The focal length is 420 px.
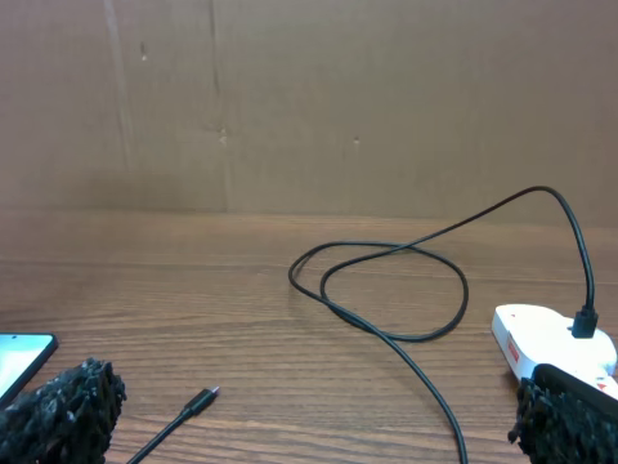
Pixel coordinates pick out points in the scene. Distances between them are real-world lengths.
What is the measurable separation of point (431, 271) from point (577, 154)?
29.1 cm

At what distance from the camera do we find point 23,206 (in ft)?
2.208

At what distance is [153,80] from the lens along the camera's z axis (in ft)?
1.893

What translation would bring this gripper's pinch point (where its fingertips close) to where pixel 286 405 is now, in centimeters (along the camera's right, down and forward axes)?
(-2.0, 9.6, 22.0)

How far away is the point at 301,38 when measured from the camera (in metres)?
0.539

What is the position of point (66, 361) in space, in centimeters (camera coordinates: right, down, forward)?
(-20.6, 11.0, 36.2)

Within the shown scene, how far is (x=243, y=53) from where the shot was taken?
553 mm

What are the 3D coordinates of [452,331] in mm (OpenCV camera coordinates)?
(135, 94, 387)

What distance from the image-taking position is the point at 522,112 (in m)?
0.551

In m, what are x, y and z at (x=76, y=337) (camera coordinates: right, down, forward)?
(-0.213, 0.096, 0.391)

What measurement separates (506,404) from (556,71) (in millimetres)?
437

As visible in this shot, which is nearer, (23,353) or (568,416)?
(568,416)

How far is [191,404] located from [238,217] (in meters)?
0.351

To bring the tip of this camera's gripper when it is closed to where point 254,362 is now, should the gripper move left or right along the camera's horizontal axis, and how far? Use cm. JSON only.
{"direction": "left", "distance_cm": 5.0}

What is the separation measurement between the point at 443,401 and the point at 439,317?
0.110m

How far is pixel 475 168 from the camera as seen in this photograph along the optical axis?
1.930 feet

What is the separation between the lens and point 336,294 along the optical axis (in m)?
0.447

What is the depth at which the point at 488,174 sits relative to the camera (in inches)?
23.23

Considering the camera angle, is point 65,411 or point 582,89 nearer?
point 65,411

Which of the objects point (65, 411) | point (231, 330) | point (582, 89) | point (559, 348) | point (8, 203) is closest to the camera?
point (65, 411)

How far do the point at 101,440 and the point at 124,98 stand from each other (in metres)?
0.591

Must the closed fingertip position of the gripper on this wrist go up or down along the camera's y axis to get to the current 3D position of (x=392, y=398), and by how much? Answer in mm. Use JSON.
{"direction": "down", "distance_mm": 94}

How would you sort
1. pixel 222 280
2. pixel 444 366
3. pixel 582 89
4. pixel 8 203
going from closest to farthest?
pixel 444 366, pixel 222 280, pixel 582 89, pixel 8 203

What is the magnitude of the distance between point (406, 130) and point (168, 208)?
1.235 ft

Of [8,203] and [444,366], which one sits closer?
[444,366]

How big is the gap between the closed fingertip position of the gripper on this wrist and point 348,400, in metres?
0.244

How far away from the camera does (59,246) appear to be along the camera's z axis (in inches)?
21.65
